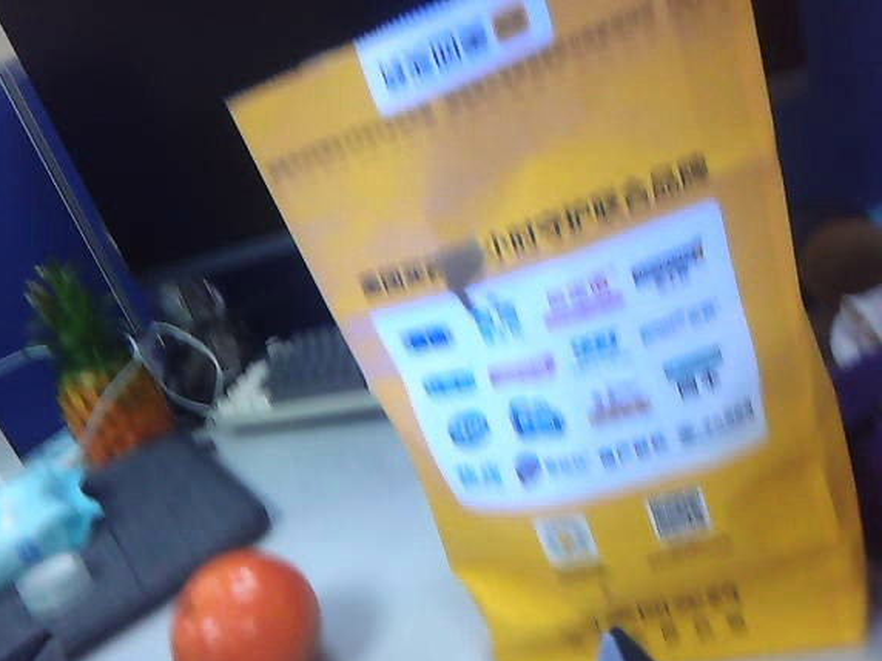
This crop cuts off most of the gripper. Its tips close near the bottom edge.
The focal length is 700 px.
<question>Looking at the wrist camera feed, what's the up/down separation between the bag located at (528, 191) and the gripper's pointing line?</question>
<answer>1.7 centimetres up.</answer>
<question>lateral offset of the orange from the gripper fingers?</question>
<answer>6.9 centimetres left.</answer>
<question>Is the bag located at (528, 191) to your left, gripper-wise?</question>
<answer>Nope.</answer>
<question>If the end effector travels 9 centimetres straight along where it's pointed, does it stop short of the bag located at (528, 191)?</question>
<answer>Yep.</answer>
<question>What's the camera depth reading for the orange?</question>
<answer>34.4 centimetres.</answer>
